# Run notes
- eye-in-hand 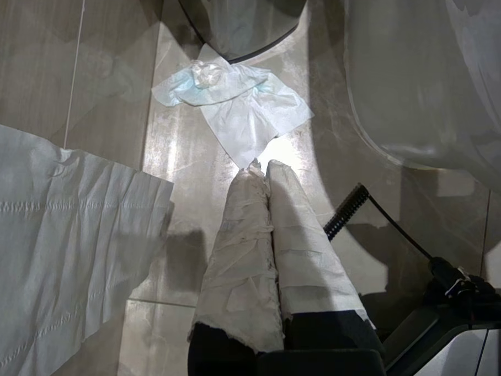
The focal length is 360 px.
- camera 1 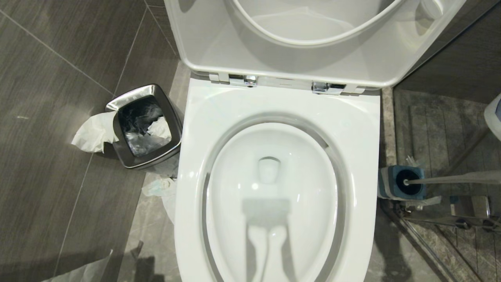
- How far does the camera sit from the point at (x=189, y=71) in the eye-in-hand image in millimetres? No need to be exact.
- 623 millimeters.
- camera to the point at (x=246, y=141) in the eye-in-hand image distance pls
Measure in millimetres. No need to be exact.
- 630 millimeters.
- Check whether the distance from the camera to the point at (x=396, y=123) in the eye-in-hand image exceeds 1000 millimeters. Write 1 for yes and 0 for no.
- 0
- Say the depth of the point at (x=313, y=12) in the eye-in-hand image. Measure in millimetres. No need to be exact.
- 660 millimeters.
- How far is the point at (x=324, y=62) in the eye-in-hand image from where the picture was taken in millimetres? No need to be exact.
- 655 millimeters.
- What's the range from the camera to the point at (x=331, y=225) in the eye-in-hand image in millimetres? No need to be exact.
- 634 millimeters.
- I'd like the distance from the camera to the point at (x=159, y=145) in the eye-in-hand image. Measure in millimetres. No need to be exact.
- 625 millimeters.
